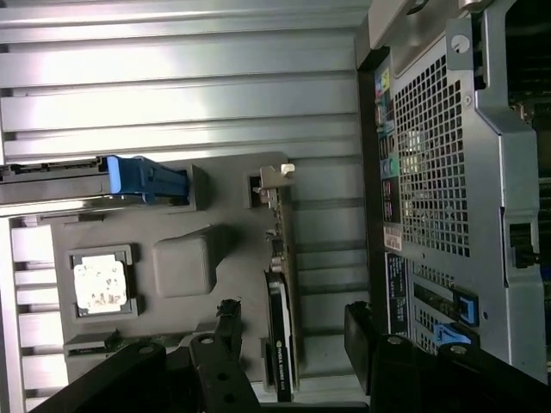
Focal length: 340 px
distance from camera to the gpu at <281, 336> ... 23.6 cm
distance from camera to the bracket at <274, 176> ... 18.8 cm
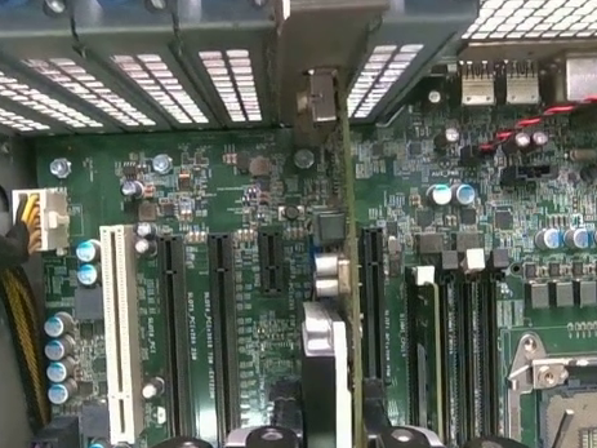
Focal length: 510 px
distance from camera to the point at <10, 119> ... 17.6 cm
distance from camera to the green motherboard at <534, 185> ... 21.5 cm
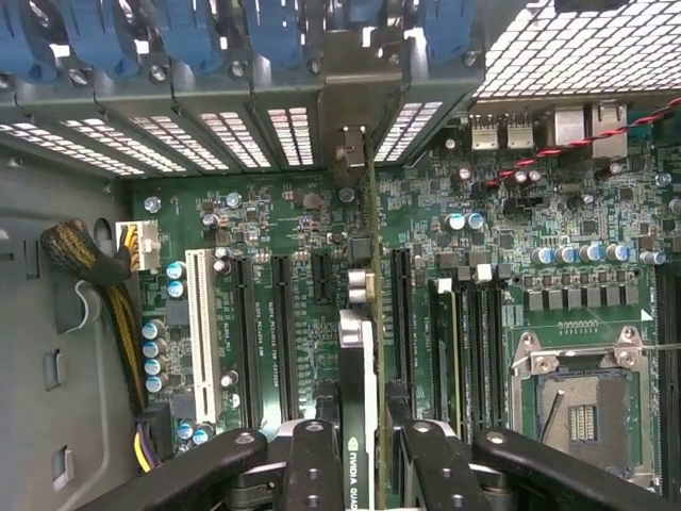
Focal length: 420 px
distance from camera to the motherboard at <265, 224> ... 21.8 cm
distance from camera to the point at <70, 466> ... 16.5 cm
